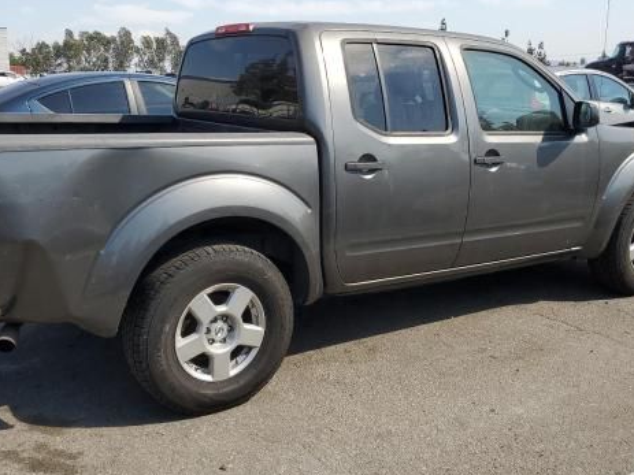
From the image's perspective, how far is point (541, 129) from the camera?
15.4ft

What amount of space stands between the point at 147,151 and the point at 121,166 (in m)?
0.14

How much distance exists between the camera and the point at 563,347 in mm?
4524

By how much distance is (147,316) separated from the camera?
326cm

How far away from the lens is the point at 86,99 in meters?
6.73

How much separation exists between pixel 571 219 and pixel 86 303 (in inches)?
131

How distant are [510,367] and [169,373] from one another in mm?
2024

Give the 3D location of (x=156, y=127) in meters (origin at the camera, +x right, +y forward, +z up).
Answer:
(-1.16, 4.99, 0.79)

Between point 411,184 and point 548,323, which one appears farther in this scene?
point 548,323

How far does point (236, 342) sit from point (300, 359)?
810 millimetres

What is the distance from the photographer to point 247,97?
4.19 meters

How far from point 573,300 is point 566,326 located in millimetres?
605

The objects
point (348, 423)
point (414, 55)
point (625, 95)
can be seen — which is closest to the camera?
point (348, 423)

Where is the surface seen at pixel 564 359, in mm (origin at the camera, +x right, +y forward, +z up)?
(1490, 4339, -731)

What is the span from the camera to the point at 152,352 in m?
3.29

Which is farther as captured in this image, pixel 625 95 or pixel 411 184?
pixel 625 95

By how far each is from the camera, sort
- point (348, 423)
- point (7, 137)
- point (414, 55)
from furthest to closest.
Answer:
point (414, 55) > point (348, 423) > point (7, 137)

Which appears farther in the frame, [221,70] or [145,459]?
[221,70]

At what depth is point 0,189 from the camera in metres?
2.85

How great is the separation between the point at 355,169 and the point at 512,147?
1235 millimetres

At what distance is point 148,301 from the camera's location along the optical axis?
10.7ft

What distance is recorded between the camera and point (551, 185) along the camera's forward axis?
15.4 ft

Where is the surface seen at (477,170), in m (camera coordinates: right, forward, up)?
(0.97, 4.30, 0.41)
